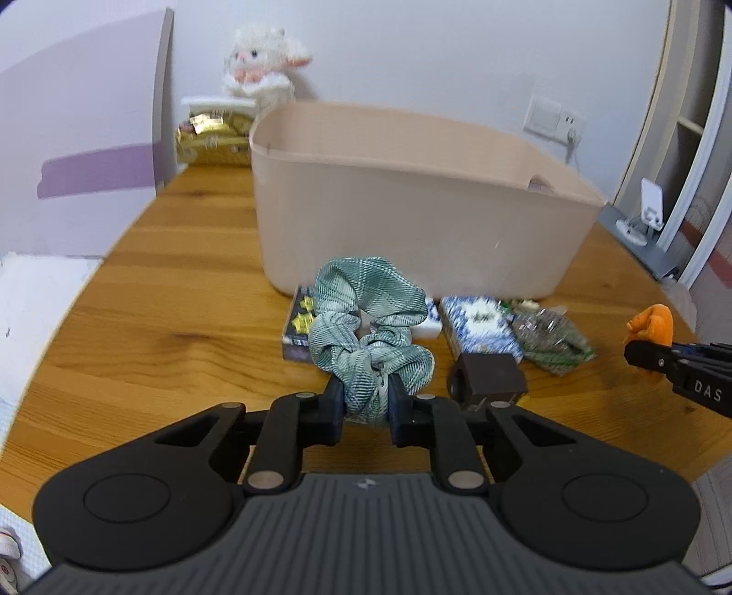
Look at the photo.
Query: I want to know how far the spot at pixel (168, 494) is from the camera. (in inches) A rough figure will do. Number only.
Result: 2
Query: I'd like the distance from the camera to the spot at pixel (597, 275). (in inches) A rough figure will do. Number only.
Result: 15
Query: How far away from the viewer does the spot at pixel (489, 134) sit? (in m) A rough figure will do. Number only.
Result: 0.36
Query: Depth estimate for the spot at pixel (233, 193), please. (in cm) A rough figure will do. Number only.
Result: 39
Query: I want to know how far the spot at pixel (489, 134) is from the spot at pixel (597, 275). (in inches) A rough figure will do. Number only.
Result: 9
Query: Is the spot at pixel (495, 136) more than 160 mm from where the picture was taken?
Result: Yes
